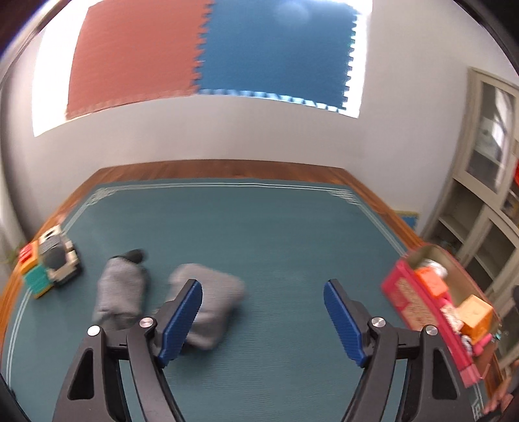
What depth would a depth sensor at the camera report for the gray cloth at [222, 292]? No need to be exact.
19 cm

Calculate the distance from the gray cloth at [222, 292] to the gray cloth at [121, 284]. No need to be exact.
12 cm

